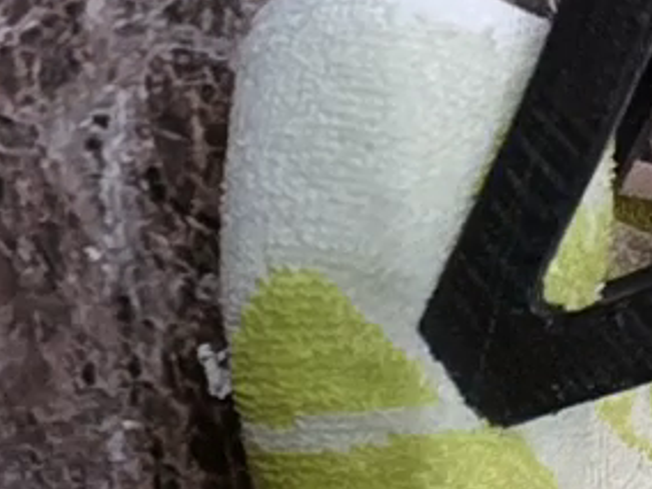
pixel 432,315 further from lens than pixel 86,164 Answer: No
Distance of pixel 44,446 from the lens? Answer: 95 millimeters
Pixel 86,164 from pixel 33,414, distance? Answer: 35 millimeters
